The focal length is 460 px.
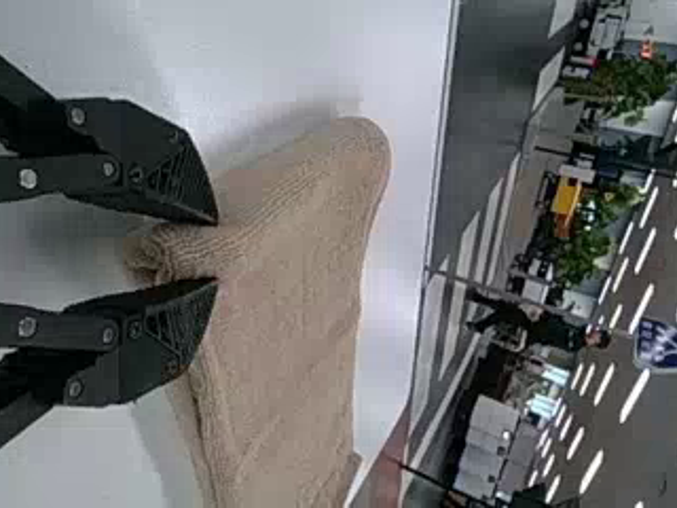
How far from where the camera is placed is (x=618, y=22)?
759.1 centimetres

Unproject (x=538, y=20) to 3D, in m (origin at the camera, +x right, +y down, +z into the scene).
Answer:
(2.191, -2.564, 4.822)

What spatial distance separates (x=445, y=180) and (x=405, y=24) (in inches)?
133.36

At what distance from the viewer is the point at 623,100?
7.421 meters

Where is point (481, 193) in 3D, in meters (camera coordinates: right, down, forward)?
(1.528, -0.644, 4.786)

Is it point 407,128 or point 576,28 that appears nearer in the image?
point 407,128

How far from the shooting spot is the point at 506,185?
5.873 meters

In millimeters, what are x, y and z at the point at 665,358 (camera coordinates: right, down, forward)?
(2008, 645, 2652)

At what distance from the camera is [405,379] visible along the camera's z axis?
2.248ft

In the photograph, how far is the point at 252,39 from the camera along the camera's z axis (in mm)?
246

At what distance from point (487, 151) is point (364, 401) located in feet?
14.460

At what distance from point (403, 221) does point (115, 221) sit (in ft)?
1.031

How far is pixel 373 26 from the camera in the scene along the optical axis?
1.084 feet

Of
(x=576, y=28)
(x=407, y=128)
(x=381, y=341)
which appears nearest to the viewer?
(x=407, y=128)

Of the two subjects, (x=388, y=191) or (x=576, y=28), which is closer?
(x=388, y=191)

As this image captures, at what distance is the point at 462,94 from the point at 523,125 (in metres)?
2.826

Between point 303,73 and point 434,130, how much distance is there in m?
0.233

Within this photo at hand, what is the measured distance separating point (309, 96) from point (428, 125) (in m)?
0.201

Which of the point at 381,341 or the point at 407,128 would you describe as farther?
the point at 381,341

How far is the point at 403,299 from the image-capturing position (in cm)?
56.6

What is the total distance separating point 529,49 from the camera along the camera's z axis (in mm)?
4892

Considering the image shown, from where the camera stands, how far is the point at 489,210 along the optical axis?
17.655 feet

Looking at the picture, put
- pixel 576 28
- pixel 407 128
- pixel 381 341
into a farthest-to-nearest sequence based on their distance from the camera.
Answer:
pixel 576 28
pixel 381 341
pixel 407 128
